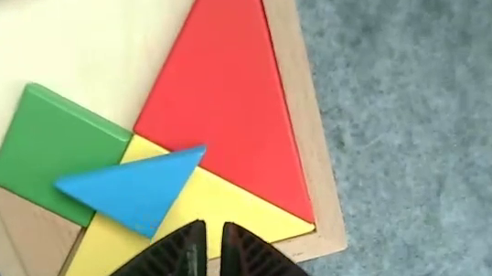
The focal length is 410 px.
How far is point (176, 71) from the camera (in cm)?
12.5
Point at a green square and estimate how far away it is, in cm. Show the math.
Pixel: (49, 151)
Edges: (33, 202), (81, 107)
Span in pixels = √((81 − 33)² + (202 − 107)²) = 106 px
Actual span ≈ 3.6 cm
Distance from the camera = focal length × actual span ÷ span in pixels = 410 × 3.6 ÷ 106 = 13.9 cm
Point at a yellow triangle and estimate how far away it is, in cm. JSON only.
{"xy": [224, 210], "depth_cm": 13.8}
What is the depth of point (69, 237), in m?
0.141
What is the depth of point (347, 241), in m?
0.153
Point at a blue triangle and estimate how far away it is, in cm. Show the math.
Pixel: (136, 188)
Edges: (129, 162), (146, 237)
Span in pixels = √((146 − 129)² + (237 − 162)²) = 77 px
Actual span ≈ 2.5 cm
Distance from the camera = focal length × actual span ÷ span in pixels = 410 × 2.5 ÷ 77 = 13.3 cm
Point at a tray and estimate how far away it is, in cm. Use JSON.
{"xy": [292, 92], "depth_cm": 12.9}
